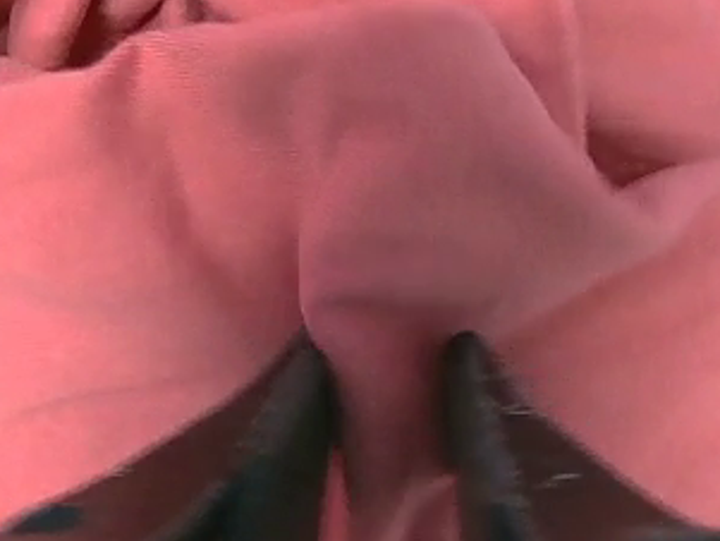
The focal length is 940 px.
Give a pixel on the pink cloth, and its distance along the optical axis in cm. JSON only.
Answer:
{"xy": [147, 259], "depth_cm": 14.9}

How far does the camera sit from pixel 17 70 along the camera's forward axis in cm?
16.9

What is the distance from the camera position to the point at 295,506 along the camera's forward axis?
0.109 metres

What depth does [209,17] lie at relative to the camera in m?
0.173

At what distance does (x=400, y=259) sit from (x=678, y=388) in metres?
0.054

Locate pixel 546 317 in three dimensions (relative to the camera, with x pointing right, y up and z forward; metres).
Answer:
(0.031, -0.008, 0.155)

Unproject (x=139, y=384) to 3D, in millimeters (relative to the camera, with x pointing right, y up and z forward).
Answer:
(-34, -18, 151)

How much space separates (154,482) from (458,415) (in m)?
0.040

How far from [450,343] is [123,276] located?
0.052m

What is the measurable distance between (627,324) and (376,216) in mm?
49

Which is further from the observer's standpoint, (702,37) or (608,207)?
(702,37)

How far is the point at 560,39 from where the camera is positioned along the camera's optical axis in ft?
0.541

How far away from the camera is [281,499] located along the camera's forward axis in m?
0.100

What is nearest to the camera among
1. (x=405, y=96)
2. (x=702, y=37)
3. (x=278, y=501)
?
(x=278, y=501)

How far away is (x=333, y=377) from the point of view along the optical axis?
137 mm

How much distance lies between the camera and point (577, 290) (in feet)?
0.496

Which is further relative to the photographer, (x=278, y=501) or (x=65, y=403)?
(x=65, y=403)

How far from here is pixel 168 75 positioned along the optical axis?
14.3 cm
